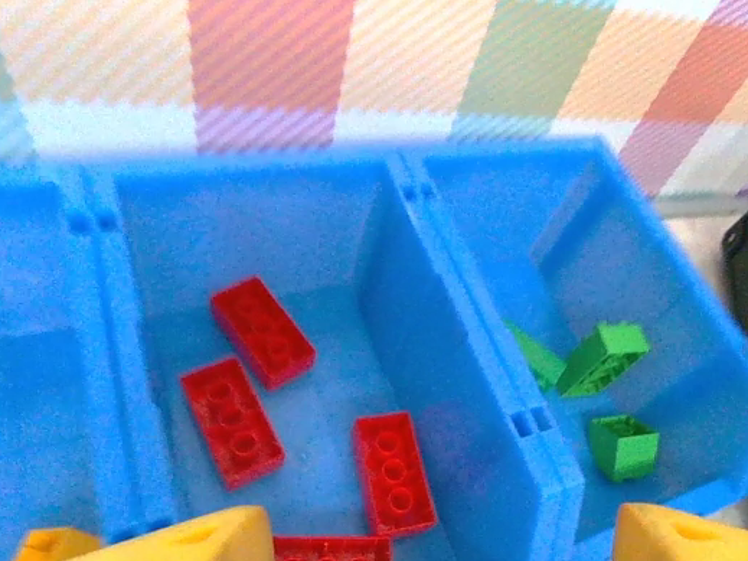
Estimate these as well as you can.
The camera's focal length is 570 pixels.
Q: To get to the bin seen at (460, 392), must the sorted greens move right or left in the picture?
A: left
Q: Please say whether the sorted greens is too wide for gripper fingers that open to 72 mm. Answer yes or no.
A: No.
